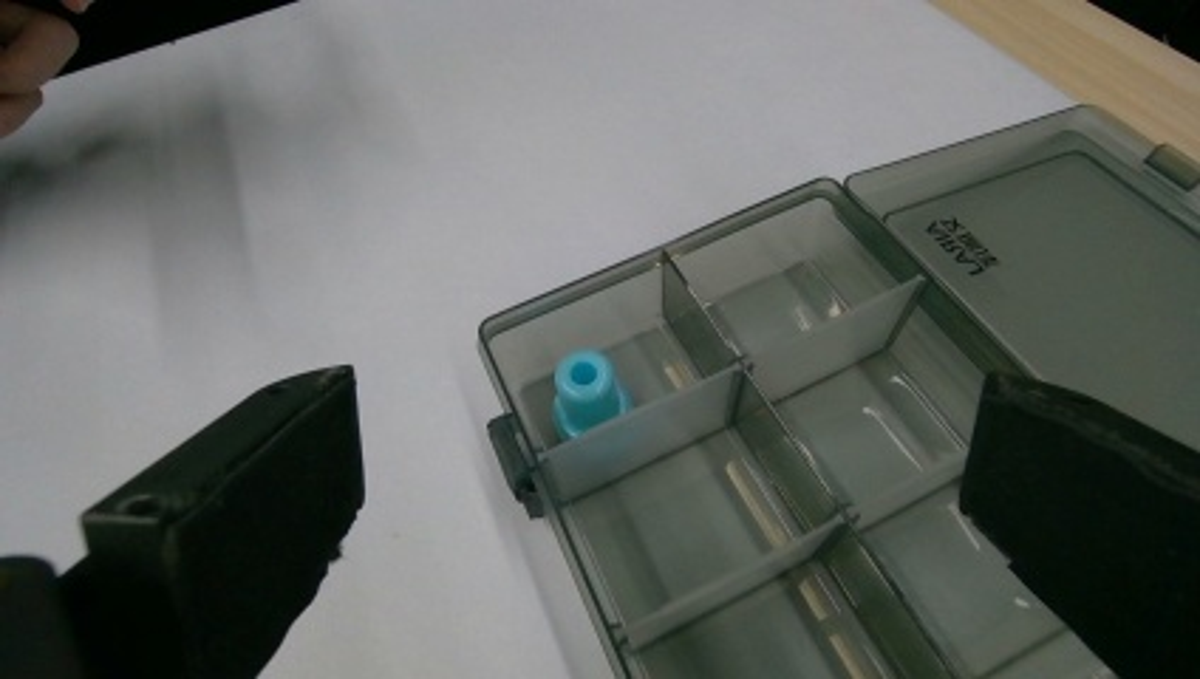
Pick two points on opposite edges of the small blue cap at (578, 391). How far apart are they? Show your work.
Real size: about 2.1 cm
Edge pixels: (552, 405), (615, 374)
Size in pixels = sqrt((615 - 552)^2 + (405 - 374)^2) = 70 px
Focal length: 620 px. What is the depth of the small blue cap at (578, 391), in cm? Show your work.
Distance = focal length * real size / size in pixels = 620 * 2.1 / 70 = 18.6 cm
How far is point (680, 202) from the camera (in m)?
0.261
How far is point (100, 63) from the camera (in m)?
0.370
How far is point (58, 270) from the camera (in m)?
0.281
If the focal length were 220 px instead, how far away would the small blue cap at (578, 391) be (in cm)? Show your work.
Distance = focal length * real size / size in pixels = 220 * 2.1 / 70 = 6.6 cm
